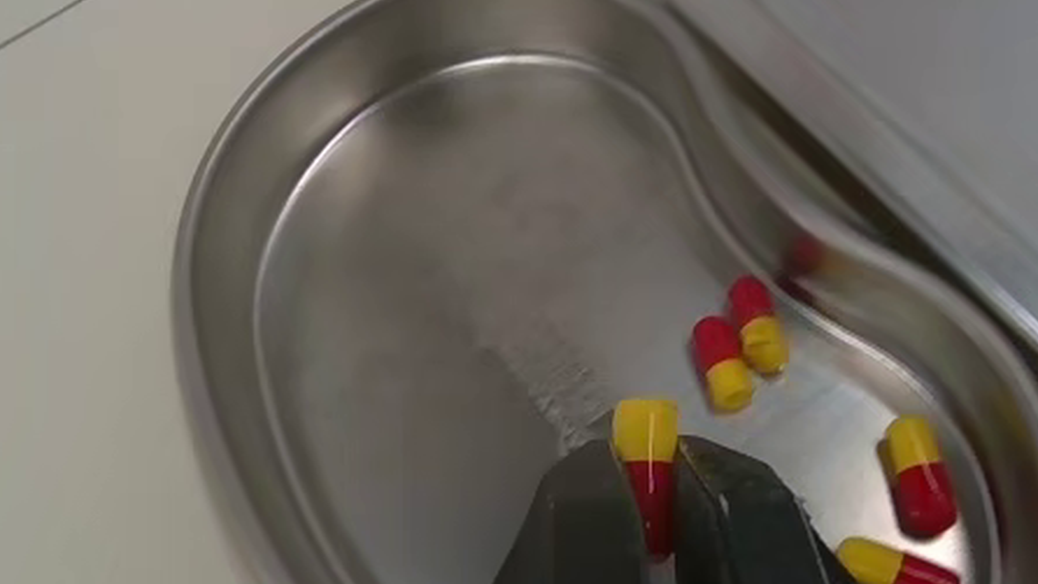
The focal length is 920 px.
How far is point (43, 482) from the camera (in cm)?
18.1
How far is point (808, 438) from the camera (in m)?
0.157
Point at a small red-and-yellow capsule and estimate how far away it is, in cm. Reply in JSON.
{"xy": [713, 340], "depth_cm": 16.4}
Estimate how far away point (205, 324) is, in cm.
17.9
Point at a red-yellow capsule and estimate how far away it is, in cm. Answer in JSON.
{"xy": [925, 499], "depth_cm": 14.5}
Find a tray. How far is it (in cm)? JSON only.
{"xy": [468, 217], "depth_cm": 19.0}
